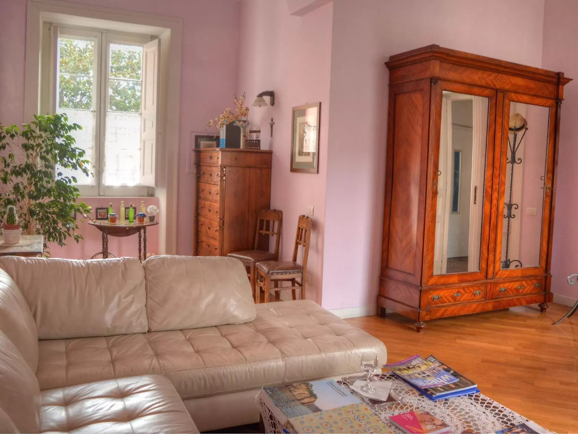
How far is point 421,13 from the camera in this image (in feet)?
16.9

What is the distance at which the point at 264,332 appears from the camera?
299 cm

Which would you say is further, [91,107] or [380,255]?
[91,107]

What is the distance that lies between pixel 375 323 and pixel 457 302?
79 centimetres

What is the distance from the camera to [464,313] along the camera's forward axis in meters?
4.82

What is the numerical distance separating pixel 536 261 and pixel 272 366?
3901mm

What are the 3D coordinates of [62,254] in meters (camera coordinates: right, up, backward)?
(-2.84, -0.47, -6.45)

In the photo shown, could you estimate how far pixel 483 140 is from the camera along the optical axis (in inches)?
189

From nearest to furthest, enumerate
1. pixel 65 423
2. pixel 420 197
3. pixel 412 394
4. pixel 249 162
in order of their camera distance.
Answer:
1. pixel 65 423
2. pixel 412 394
3. pixel 420 197
4. pixel 249 162

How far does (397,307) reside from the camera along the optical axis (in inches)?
189

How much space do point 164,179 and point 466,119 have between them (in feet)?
12.7

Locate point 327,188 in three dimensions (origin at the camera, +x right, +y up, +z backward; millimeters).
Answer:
(358, 271, -4809)

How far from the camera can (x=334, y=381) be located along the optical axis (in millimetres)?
2340

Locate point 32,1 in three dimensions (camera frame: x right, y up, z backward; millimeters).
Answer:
(-2917, 2451, -5840)

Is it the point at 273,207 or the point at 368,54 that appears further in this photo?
the point at 273,207

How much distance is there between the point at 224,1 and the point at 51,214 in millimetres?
3557

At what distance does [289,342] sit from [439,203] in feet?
7.97

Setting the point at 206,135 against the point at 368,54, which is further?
the point at 206,135

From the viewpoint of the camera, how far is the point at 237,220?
18.8ft

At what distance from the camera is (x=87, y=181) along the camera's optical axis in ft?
22.4

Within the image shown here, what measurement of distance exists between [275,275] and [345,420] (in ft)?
9.83

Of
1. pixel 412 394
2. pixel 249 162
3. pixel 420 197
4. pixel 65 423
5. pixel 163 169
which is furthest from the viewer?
pixel 163 169

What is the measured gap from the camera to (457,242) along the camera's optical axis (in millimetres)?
4797
